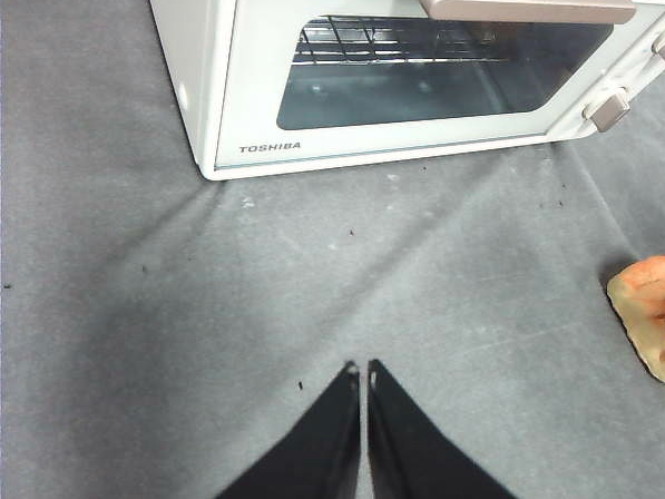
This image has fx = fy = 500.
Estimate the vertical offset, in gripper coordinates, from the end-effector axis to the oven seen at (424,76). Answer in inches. Up by 2.5 inches
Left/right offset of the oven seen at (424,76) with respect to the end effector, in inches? Right by 2.1 inches
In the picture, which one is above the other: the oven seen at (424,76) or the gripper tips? The oven seen at (424,76)
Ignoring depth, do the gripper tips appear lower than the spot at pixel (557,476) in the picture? No
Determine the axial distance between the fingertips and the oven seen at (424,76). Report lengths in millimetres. 368 millimetres
